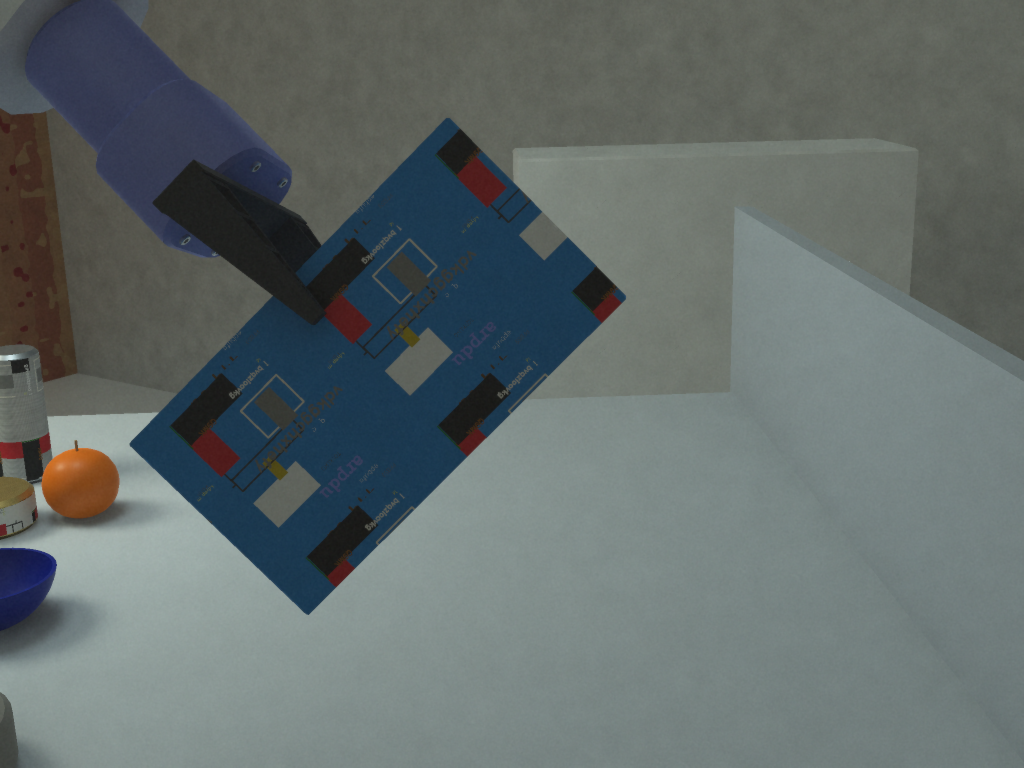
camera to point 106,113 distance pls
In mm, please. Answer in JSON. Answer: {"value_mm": 489}
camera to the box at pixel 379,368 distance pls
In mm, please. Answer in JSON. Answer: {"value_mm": 466}
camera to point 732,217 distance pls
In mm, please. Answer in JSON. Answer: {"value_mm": 1877}
